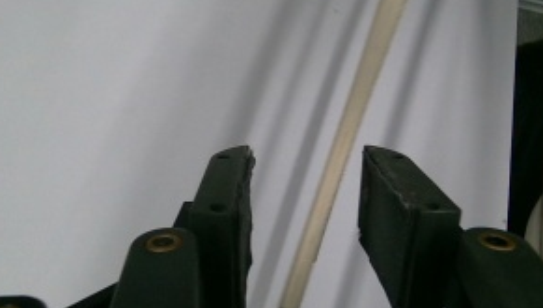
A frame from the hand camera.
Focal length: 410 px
Input: What depth would a depth sensor at the camera report for the spot at pixel (523, 297)?
Output: about 5.8cm
Input: What's the camera's distance to the spot at pixel (99, 243)?
Output: about 20.5cm
Input: At what distance from the camera does the spot at pixel (293, 140) appear?
Output: about 23.2cm
Input: Estimate the real-world distance between the spot at pixel (368, 21) and the spot at pixel (407, 120).
Output: about 7.7cm
Input: Is the spot at pixel (368, 21) nearer the camera than the spot at pixel (189, 271), or is it the reverse?
Output: the spot at pixel (189, 271)
Input: Straight-line distance, the spot at pixel (523, 297) to the spot at pixel (99, 243)?
Output: about 19.5cm
Input: how far between the spot at pixel (189, 271) and the spot at pixel (375, 172)
Output: about 5.0cm
Input: Find out if the spot at pixel (375, 172) is farther than 5.1cm from the camera
Output: yes
